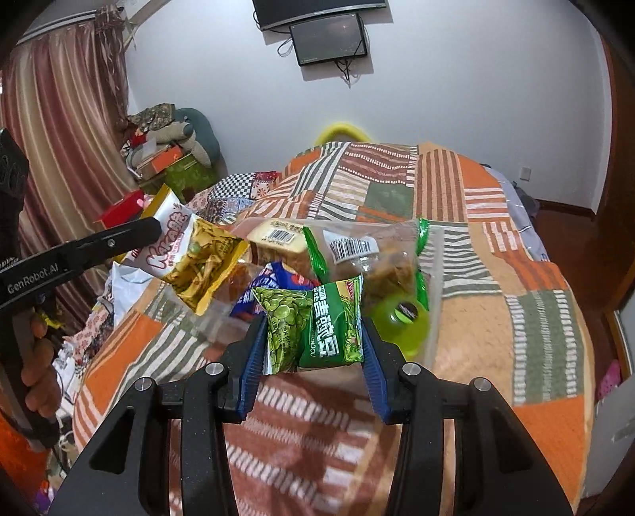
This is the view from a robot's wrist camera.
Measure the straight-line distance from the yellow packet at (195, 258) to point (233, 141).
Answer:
168.5 centimeters.
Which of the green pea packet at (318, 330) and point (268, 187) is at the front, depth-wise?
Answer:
The green pea packet at (318, 330).
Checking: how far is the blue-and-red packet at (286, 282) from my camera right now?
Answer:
20.3 centimeters.
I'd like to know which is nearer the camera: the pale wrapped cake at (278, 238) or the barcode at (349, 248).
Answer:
The barcode.
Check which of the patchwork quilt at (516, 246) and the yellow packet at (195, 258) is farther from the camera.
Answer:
The patchwork quilt.
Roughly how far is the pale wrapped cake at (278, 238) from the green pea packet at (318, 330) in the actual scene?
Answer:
16.9 centimeters.
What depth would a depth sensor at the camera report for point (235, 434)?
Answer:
16.8 centimeters.
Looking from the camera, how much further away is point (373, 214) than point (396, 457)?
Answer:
36.1 centimeters.
